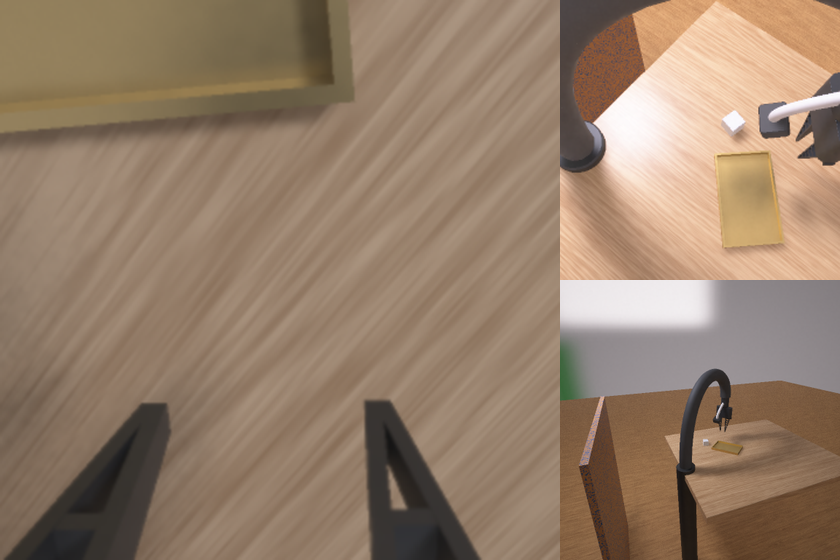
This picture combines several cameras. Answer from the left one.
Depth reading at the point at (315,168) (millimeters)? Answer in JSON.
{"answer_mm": 147}
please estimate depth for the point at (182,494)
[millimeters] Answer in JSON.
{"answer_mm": 182}
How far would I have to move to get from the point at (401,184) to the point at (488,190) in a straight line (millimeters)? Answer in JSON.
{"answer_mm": 18}
